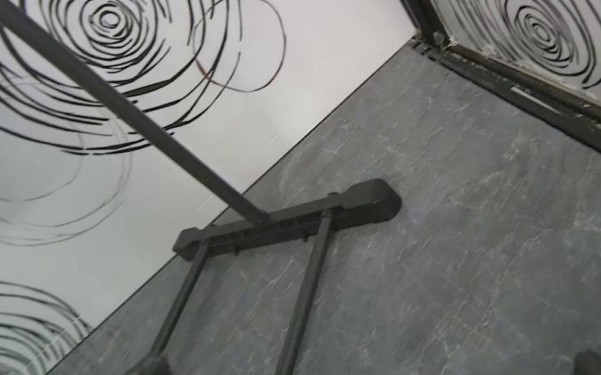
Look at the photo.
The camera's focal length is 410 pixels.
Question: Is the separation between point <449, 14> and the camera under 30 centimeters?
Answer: no

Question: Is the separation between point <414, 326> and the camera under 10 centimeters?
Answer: no

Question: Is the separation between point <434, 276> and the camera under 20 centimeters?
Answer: no

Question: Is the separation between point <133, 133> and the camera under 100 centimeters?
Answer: yes

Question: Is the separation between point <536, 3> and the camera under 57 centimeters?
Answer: yes

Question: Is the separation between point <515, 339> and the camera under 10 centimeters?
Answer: no

